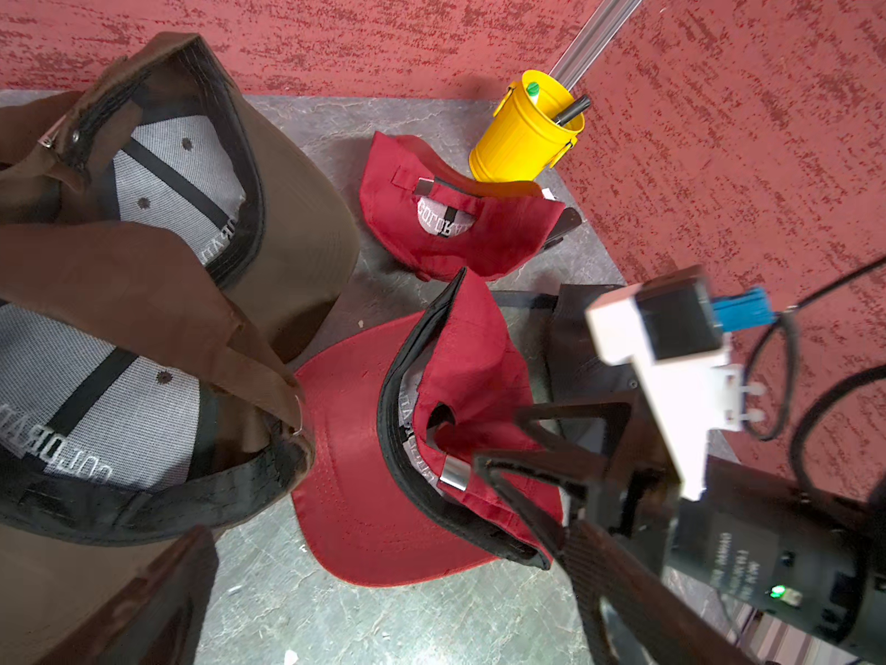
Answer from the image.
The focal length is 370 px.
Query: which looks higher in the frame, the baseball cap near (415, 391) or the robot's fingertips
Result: the baseball cap near (415, 391)
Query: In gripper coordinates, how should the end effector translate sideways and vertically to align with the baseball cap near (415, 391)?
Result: right: 18 mm, down: 74 mm
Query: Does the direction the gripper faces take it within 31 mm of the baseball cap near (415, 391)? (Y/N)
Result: N
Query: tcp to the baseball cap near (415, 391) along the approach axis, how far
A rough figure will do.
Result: approximately 164 mm
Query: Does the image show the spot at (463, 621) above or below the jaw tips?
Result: below
